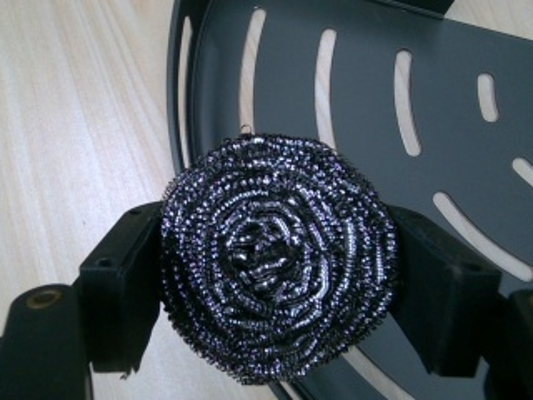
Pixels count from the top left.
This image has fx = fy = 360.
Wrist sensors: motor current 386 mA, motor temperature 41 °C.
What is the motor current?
386 mA
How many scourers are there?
One
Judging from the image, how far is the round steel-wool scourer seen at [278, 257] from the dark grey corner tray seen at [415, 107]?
15.3 centimeters
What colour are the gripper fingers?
Black
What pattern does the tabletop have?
Pale wood grain
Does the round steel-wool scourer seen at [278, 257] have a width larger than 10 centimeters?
no
